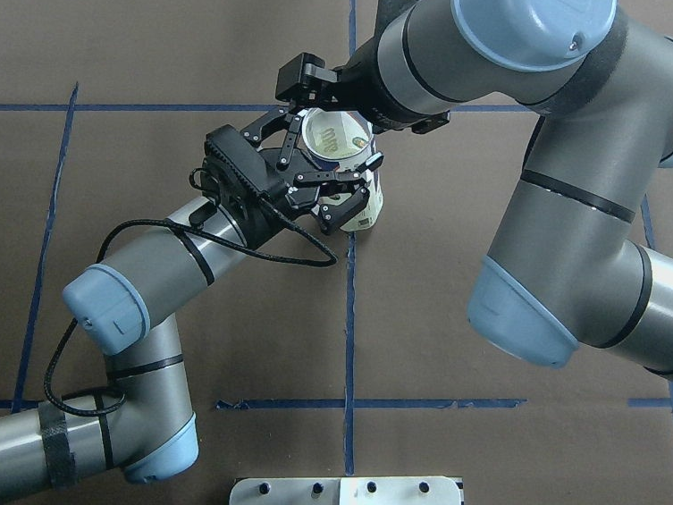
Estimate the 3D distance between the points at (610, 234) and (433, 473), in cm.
46.3
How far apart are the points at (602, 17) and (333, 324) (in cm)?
56.1
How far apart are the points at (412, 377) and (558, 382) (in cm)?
17.9
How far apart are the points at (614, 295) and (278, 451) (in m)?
0.501
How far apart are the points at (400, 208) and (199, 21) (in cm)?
42.1
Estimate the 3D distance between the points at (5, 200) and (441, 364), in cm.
61.7
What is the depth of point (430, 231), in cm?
83.1
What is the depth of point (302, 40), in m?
0.938
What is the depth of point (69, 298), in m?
0.522
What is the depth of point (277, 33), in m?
0.941
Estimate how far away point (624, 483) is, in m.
0.727
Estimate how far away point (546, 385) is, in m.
0.765
